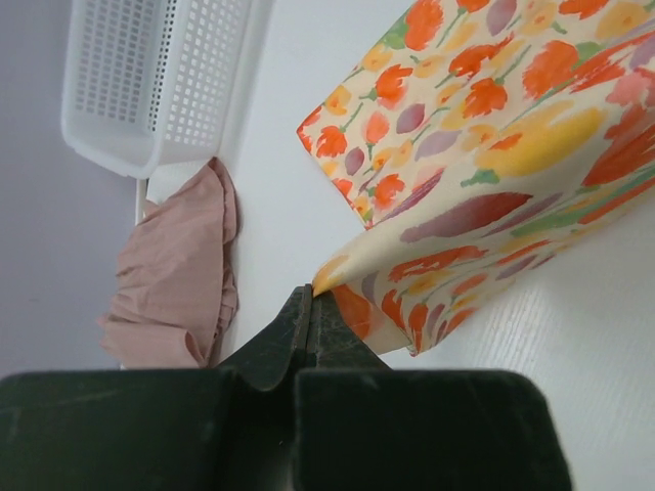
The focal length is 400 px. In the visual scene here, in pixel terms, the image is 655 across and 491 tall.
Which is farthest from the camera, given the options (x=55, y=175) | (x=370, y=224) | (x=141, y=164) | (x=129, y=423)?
(x=55, y=175)

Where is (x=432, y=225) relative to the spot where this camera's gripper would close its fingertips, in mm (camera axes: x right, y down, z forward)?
(40, -25, -17)

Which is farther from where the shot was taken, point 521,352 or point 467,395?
point 521,352

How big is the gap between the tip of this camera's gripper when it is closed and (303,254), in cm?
29.3

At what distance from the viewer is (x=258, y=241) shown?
1.581ft

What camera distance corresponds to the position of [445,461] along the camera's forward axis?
0.095 feet

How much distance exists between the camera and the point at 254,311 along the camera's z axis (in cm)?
48.6

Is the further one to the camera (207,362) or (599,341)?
(207,362)

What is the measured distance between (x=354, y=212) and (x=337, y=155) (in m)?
0.061

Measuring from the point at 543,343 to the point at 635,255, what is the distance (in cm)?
8.8

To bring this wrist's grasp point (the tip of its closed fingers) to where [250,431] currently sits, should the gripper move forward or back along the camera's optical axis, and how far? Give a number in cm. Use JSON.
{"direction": "back", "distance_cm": 10.0}

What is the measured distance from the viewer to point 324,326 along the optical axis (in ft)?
0.334

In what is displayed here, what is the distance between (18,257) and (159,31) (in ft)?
1.246

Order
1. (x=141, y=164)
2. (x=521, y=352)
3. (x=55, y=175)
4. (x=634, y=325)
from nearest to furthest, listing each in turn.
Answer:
(x=634, y=325) < (x=521, y=352) < (x=141, y=164) < (x=55, y=175)

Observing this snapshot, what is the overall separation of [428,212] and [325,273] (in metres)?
0.040

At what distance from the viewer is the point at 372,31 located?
38.7cm

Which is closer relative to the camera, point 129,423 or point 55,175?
point 129,423

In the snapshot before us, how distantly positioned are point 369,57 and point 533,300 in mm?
263

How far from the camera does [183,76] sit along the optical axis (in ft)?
1.378

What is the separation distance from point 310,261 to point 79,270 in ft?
1.314

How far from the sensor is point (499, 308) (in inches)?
12.74

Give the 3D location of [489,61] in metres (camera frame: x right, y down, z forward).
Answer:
(0.128, -0.152, 0.318)

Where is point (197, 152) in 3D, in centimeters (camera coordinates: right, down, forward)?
(-16.2, -12.0, 48.5)

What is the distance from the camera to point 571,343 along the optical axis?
0.294 m

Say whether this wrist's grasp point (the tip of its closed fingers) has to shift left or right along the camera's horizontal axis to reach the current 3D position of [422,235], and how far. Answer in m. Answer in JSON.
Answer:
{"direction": "right", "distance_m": 0.037}

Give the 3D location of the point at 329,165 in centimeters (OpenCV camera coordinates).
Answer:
(-0.1, -8.9, 41.4)

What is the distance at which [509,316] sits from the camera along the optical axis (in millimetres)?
319
